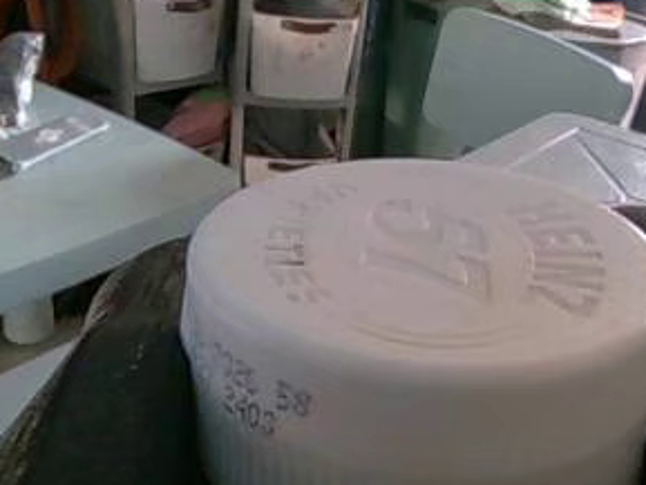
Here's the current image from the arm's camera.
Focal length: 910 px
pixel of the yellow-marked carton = no yellow-marked carton in view
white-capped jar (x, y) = (425, 367)
